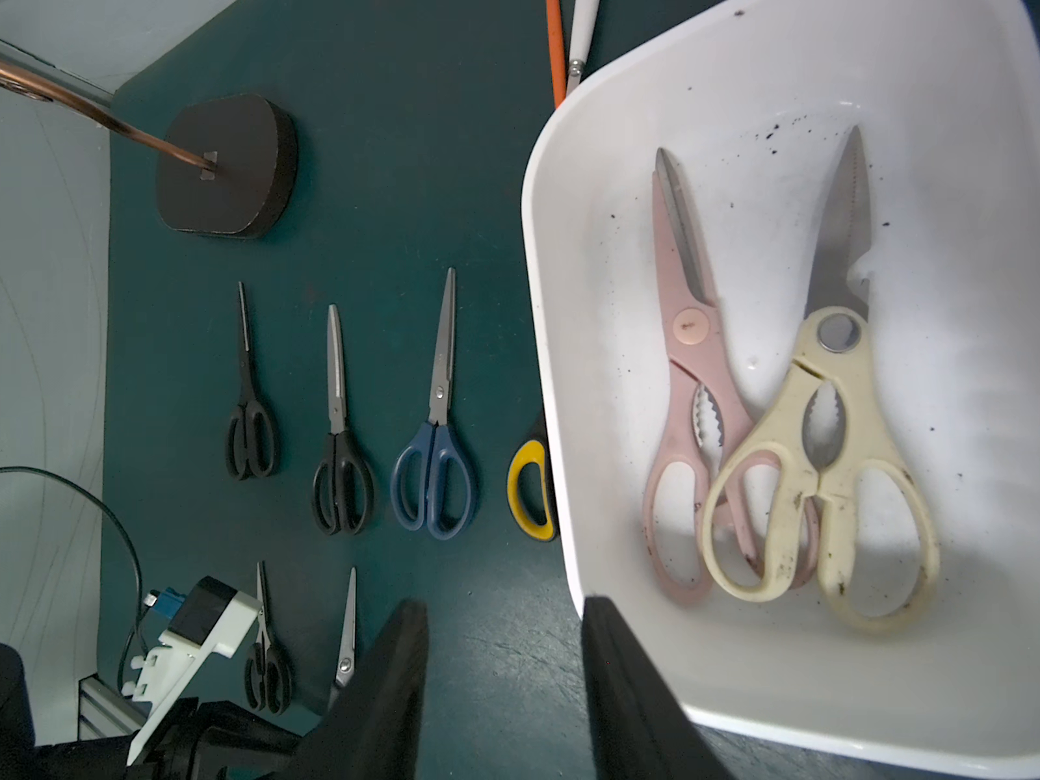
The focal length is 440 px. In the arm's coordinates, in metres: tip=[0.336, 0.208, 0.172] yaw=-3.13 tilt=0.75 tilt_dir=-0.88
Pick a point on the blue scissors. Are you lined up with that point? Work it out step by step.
Blue scissors: at (433, 465)
Going straight down, the gripper lands at: (647, 516)
Error right in the picture ≈ -0.136 m
Error up in the picture ≈ 0.018 m
Picture right, in the arm's axes = (cos(yaw), sin(yaw)) = (cos(-3.13), sin(-3.13)) = (-1.000, -0.012)
Picture up, in the arm's axes = (-sin(yaw), cos(yaw)) = (0.012, -1.000)
Move = error right · picture right + error up · picture up = -0.136 · (-1.000, -0.012) + 0.018 · (0.012, -1.000) = (0.136, -0.016) m
New position = tip + move = (0.336, 0.208) + (0.136, -0.016) = (0.472, 0.192) m
Distance to move = √(0.136² + (-0.016)²) = 0.137 m
Lined up (within 0.02 m)? 0.137 ≥ 0.02, so no
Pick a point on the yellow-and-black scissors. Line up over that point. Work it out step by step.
Yellow-and-black scissors: at (530, 489)
Going straight down, the gripper lands at: (647, 516)
Error right in the picture ≈ -0.070 m
Error up in the picture ≈ 0.007 m
Picture right, in the arm's axes = (cos(yaw), sin(yaw)) = (cos(-3.13), sin(-3.13)) = (-1.000, -0.012)
Picture up, in the arm's axes = (-sin(yaw), cos(yaw)) = (0.012, -1.000)
Move = error right · picture right + error up · picture up = -0.070 · (-1.000, -0.012) + 0.007 · (0.012, -1.000) = (0.070, -0.006) m
New position = tip + move = (0.336, 0.208) + (0.070, -0.006) = (0.406, 0.202) m
Distance to move = √(0.070² + (-0.006)²) = 0.070 m
Lined up before the move (within 0.02 m)? 0.070 ≥ 0.02, so no
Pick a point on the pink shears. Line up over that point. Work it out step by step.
Pink shears: at (689, 351)
Going straight down, the gripper lands at: (647, 516)
Error right in the picture ≈ 0.023 m
Error up in the picture ≈ 0.078 m
Picture right, in the arm's axes = (cos(yaw), sin(yaw)) = (cos(-3.13), sin(-3.13)) = (-1.000, -0.012)
Picture up, in the arm's axes = (-sin(yaw), cos(yaw)) = (0.012, -1.000)
Move = error right · picture right + error up · picture up = 0.023 · (-1.000, -0.012) + 0.078 · (0.012, -1.000) = (-0.022, -0.078) m
New position = tip + move = (0.336, 0.208) + (-0.022, -0.078) = (0.314, 0.130) m
Distance to move = √((-0.022)² + (-0.078)²) = 0.081 m
Lined up before the move (within 0.02 m)? 0.081 ≥ 0.02, so no
